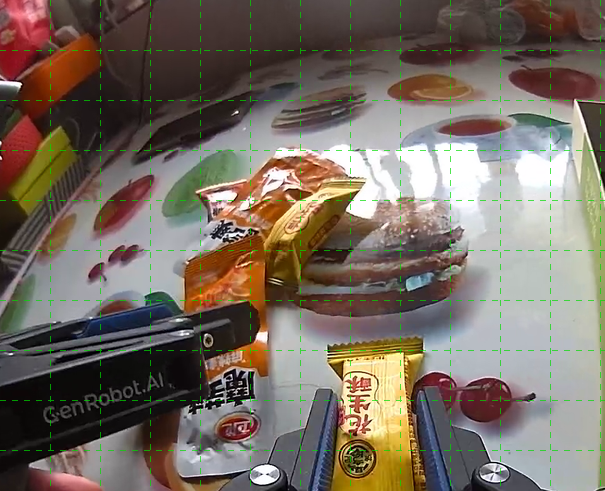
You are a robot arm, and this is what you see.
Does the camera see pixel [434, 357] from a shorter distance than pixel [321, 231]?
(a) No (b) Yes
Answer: (b) Yes
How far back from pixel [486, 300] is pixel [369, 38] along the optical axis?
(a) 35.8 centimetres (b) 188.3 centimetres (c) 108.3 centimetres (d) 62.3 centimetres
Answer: (a) 35.8 centimetres
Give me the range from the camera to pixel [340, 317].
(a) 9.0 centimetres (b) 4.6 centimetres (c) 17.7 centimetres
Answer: (c) 17.7 centimetres
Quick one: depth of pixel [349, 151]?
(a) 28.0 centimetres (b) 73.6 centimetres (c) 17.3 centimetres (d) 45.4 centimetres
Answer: (a) 28.0 centimetres
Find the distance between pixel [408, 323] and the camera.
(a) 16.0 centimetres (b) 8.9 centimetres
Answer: (a) 16.0 centimetres
